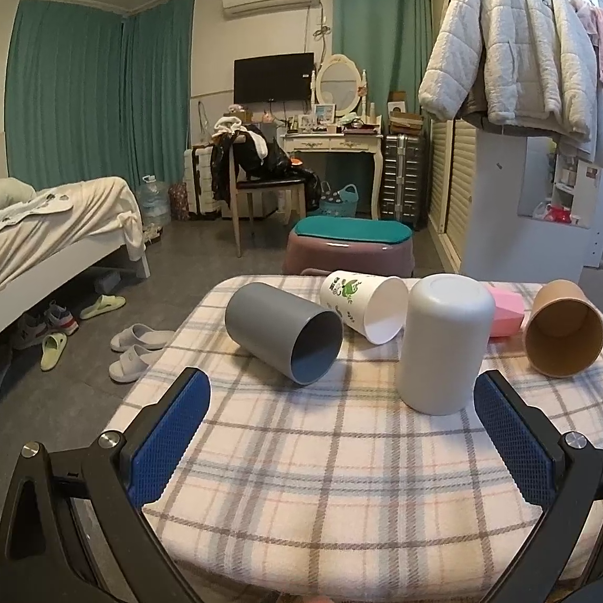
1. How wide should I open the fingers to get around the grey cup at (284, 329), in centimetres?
6.5 cm.
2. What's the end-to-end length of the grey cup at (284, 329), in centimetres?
11.5 cm.
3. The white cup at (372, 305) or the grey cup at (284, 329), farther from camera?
The white cup.
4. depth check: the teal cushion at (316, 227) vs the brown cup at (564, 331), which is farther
The teal cushion.
